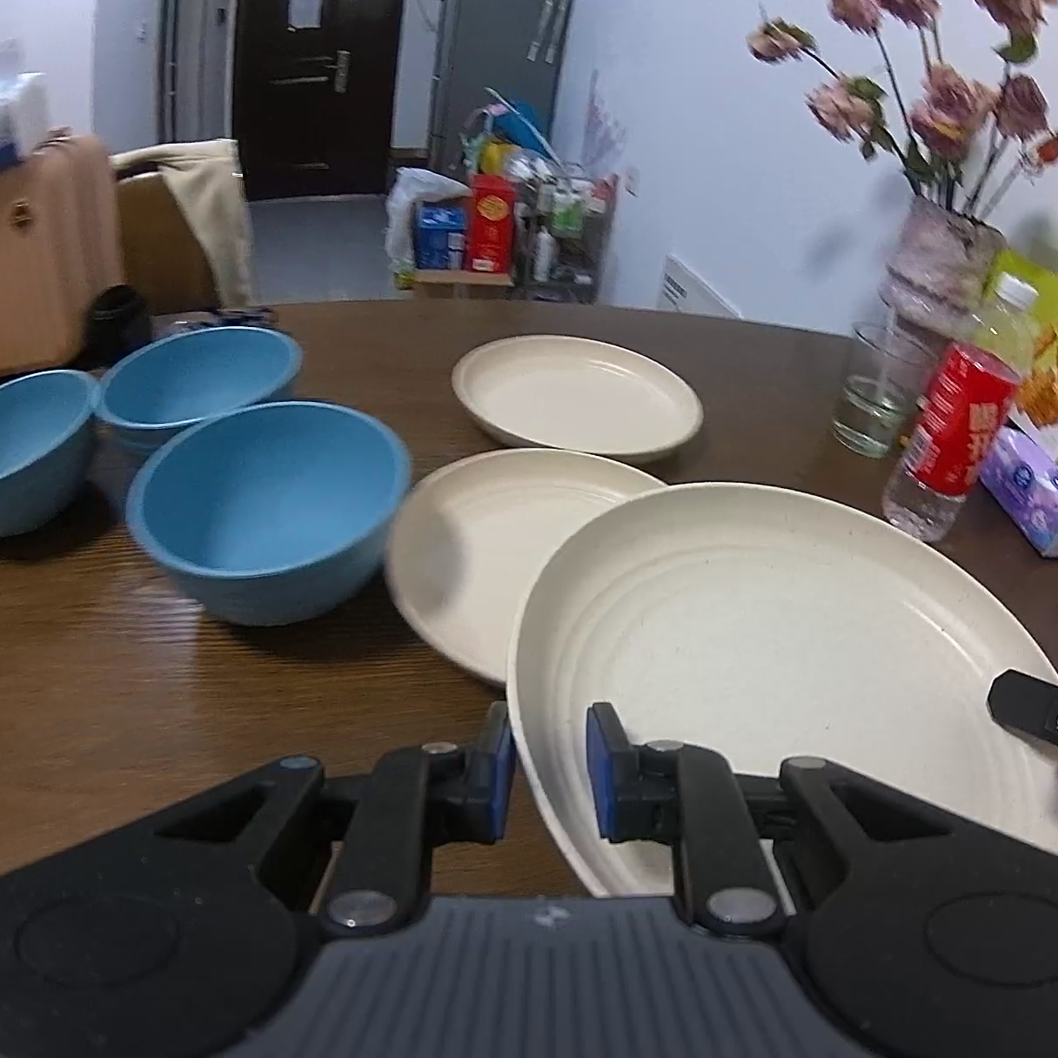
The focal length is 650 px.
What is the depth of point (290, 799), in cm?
8.1
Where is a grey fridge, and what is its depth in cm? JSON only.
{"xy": [502, 36], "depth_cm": 225.5}
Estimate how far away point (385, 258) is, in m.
3.135
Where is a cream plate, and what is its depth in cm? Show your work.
Position in the image: (569, 393)
Edge pixels: (453, 378), (702, 413)
Size in the image = √((702 - 453)² + (413 - 378)²) = 251 px
Physical size ≈ 20.5 cm
Distance = focal length · physical size / size in the image = 650 · 20.5 / 251 = 53.1 cm
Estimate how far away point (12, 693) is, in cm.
26.5
